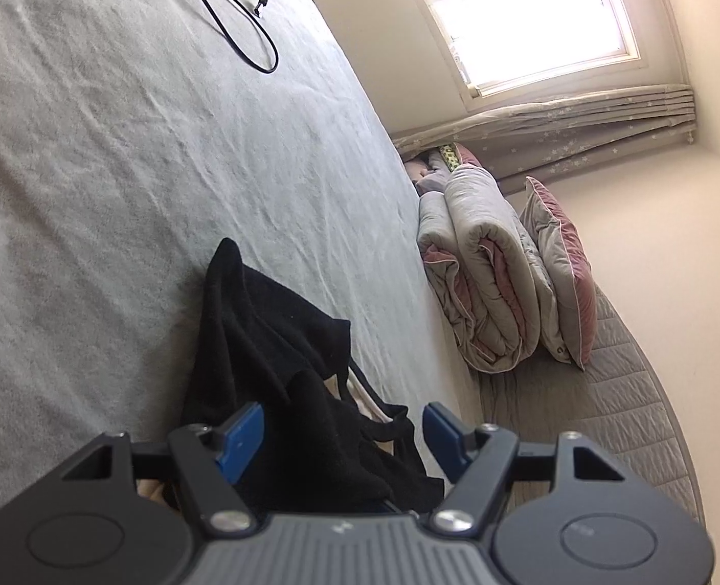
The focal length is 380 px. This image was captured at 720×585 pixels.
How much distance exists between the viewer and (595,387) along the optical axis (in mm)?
1032

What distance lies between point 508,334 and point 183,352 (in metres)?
1.02

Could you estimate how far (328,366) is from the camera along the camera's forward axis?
27.7 cm

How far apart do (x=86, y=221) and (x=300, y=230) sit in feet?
0.72

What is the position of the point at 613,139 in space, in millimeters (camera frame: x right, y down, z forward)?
(1647, -1016, 1934)

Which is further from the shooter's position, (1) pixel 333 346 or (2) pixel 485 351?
(2) pixel 485 351

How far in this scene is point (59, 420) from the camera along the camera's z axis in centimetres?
9.4

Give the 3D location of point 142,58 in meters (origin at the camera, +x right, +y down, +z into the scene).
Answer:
(-0.139, -0.158, 0.186)

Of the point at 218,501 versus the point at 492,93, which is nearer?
the point at 218,501

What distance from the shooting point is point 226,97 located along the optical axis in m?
0.28

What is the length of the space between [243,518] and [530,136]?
243.2 centimetres

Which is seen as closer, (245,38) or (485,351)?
(245,38)

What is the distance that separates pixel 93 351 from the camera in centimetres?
11.9

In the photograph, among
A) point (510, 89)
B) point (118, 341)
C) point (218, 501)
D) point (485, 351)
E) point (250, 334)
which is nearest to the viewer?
point (218, 501)

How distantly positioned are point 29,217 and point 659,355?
5.228 feet

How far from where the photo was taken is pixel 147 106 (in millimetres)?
184

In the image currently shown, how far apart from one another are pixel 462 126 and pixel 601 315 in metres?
1.29

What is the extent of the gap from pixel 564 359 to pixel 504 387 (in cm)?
23.6

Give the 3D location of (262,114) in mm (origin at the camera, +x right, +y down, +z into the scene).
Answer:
(-94, -178, 341)

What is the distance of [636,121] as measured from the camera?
1812 millimetres

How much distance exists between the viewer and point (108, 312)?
0.431 feet

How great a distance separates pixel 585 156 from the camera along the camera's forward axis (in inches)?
80.83

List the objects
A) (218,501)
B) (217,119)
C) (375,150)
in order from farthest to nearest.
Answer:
(375,150), (217,119), (218,501)
